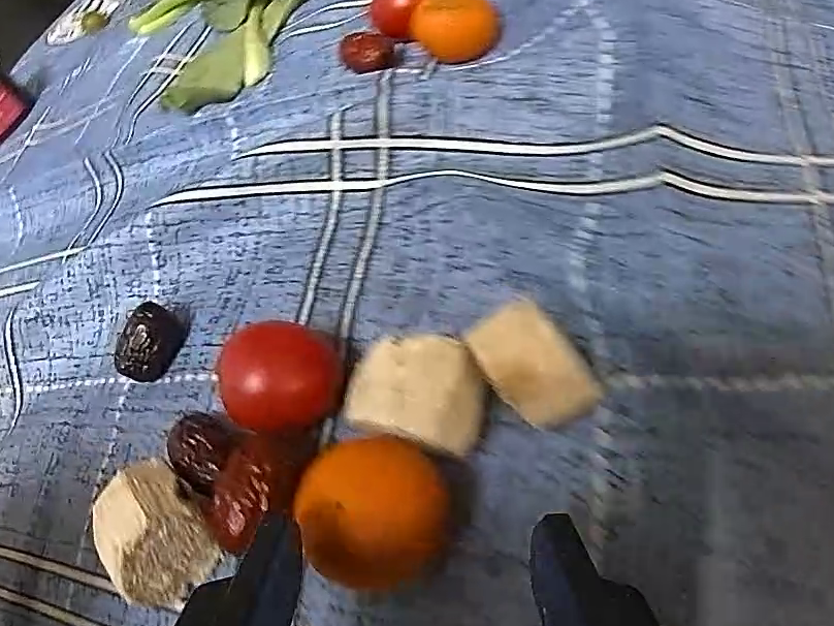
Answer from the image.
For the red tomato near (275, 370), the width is 3.3 cm.
